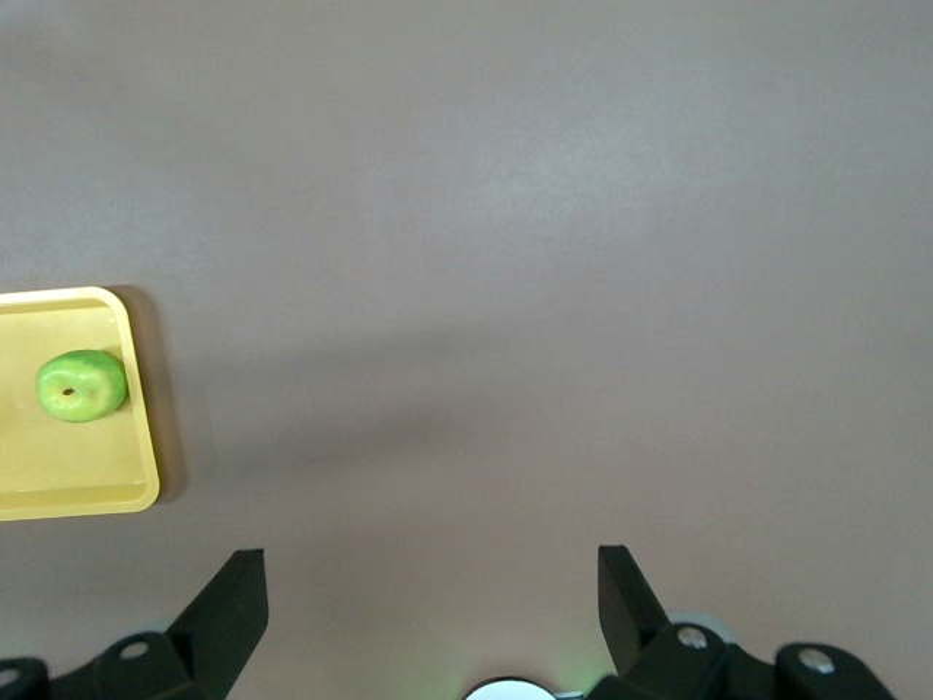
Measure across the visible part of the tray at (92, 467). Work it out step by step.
Actual size: about 26.6 cm
Edge pixels: (65, 288), (80, 514)
Apparent size = sqrt((80 - 65)^2 + (514 - 288)^2) = 226 px
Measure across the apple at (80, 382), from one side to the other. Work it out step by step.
Actual size: about 7.7 cm
Edge pixels: (80, 350), (80, 422)
Apparent size = 422 - 350 = 72 px
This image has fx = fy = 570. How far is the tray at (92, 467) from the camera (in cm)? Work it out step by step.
Distance from the camera = focal length * actual size / apparent size = 570 * 26.6 / 226 = 67.1 cm
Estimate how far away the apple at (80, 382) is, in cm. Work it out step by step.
Distance from the camera = focal length * actual size / apparent size = 570 * 7.7 / 72 = 61.0 cm
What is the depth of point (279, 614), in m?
0.717
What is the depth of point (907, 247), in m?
0.604
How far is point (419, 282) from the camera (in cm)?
62.9
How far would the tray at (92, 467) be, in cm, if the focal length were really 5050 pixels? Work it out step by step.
Distance from the camera = focal length * actual size / apparent size = 5050 * 26.6 / 226 = 594.4 cm
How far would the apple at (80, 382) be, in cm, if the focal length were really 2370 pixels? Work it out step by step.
Distance from the camera = focal length * actual size / apparent size = 2370 * 7.7 / 72 = 253.5 cm
